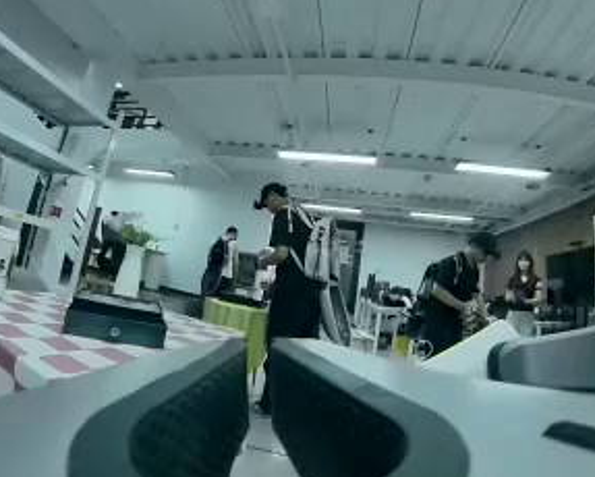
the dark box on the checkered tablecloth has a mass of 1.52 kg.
How far is it from the surface at (237, 77) over to the point at (115, 320)? 8.4 feet
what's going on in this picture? a gripper's two dark-padded fingers are in the foreground of a bright workshop-like room, where several people, some wearing caps and backpacks, are standing around tables.
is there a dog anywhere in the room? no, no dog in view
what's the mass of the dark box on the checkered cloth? the dark box has a mass of 1.52 kg.
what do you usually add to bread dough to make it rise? yeast
Can you measure the surface at (442, 179) to the surface at (83, 310)? 15.7 feet
